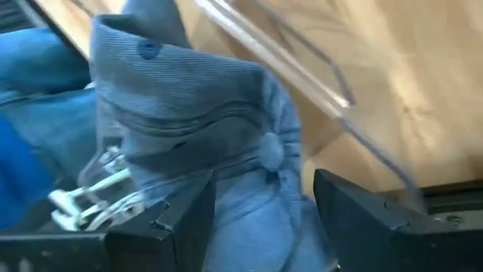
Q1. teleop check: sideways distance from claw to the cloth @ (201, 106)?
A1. Left 3.4 cm

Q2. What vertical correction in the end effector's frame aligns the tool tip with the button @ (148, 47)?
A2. Up 5.4 cm

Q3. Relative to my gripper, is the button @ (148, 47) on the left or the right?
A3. Left

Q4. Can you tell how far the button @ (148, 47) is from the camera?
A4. 11.7 cm

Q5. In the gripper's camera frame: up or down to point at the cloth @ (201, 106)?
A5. Up

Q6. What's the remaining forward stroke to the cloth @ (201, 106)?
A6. 3.1 cm

